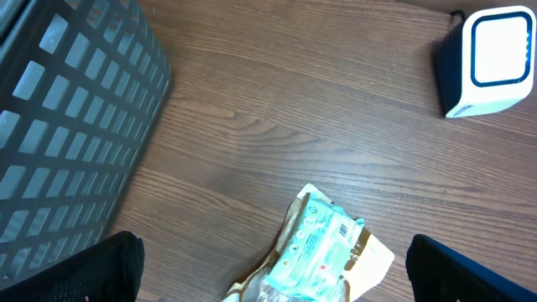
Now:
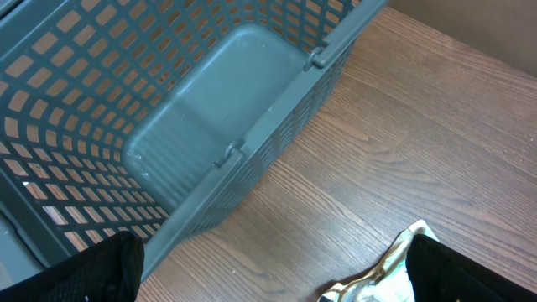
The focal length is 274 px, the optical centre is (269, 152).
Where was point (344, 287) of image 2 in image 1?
[243, 284]
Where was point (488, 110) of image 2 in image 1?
[347, 44]
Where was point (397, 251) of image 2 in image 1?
[288, 226]
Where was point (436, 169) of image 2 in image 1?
[311, 125]
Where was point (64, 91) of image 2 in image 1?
out of view
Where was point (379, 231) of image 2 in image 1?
[269, 211]
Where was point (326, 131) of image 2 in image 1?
[187, 119]
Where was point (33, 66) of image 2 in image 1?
out of view
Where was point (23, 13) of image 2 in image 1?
out of view
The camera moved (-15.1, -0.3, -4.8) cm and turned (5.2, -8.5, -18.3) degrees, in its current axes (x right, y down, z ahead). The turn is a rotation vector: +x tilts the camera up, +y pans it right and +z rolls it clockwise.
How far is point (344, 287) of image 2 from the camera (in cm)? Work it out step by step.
In image 1: (243, 284)
Lens distortion: small
Corrected for the turn = (243, 284) rotated by (-5.2, 8.5, 18.3) degrees = (237, 304)
Parallax in x = 237 - 344 = -107 px
Pixels from centre = 237 - 269 = -32 px
Depth = (focal length * move right - pixels from centre * move ahead) / parallax = (274 * (-15.1) - (-32) * (-4.8)) / (-107) = (-4137.4 - 153.6) / (-107) = -4291 / (-107) = 40.1 cm
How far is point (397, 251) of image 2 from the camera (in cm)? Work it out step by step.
In image 1: (288, 226)
Lens distortion: small
Corrected for the turn = (288, 226) rotated by (-5.2, 8.5, 18.3) degrees = (300, 263)
Parallax in x = 300 - 397 = -97 px
Pixels from centre = 300 - 269 = 31 px
Depth = (focal length * move right - pixels from centre * move ahead) / parallax = (274 * (-15.1) - 31 * (-4.8)) / (-97) = (-4137.4 - (-148.8)) / (-97) = -3988.6 / (-97) = 41.1 cm
